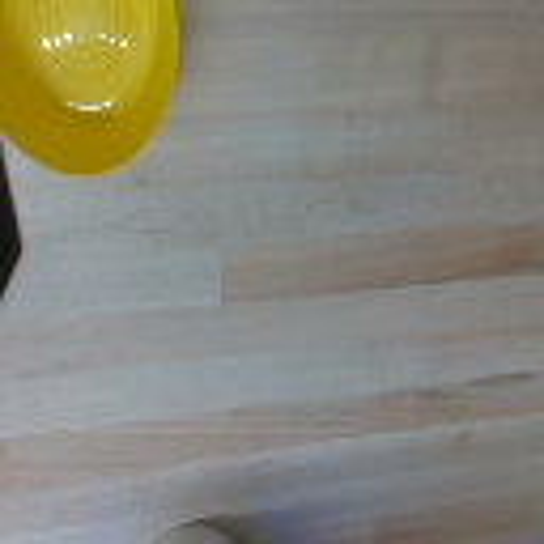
1. Is it point (235, 252) or the yellow bowl at (82, 74) that's closer to the camera? Tell me briefly.
The yellow bowl at (82, 74) sits closer.
2. is point (516, 397) more distant from the lens than point (452, 146)
yes
3. please estimate depth for point (91, 405)
I need it in mm. Tell me briefly.
410mm from the camera.
